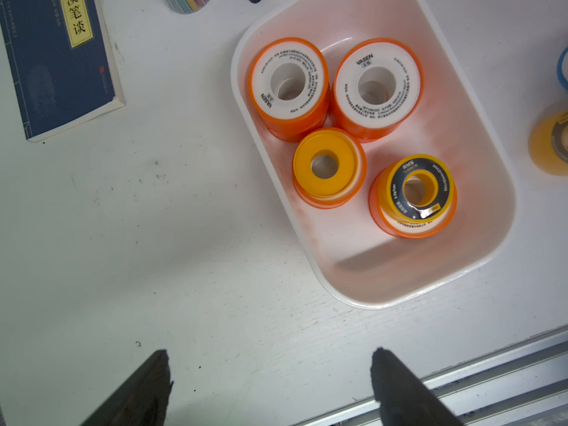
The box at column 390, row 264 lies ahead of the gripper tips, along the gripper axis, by 14 centimetres.
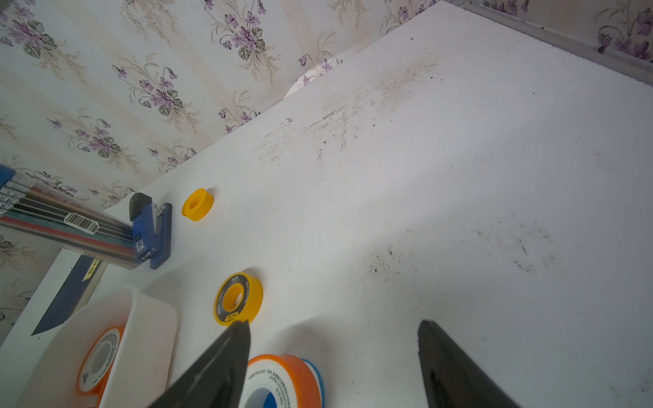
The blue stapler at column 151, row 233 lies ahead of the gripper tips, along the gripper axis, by 27 centimetres.
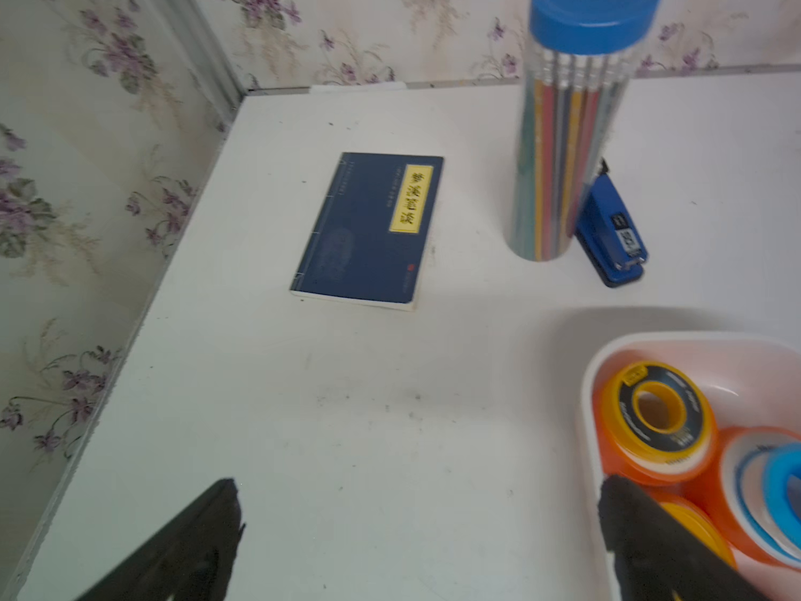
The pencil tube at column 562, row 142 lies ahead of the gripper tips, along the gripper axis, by 20 centimetres.
